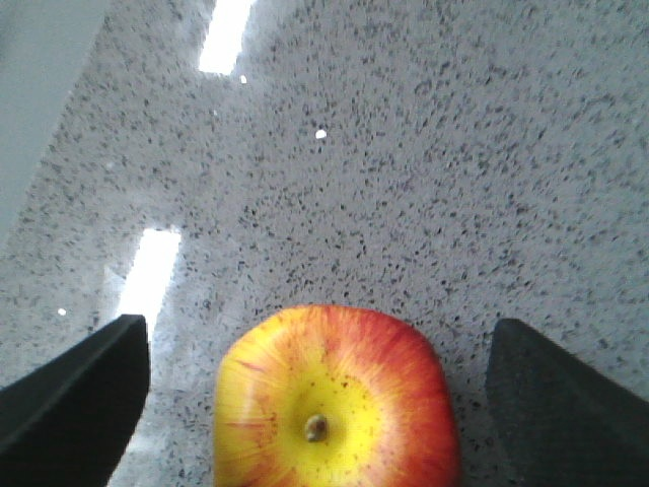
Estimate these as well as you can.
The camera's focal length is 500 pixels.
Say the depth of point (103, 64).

254 millimeters

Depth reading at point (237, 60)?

247 millimeters

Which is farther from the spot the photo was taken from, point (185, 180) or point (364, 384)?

Point (185, 180)

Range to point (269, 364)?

126 millimeters

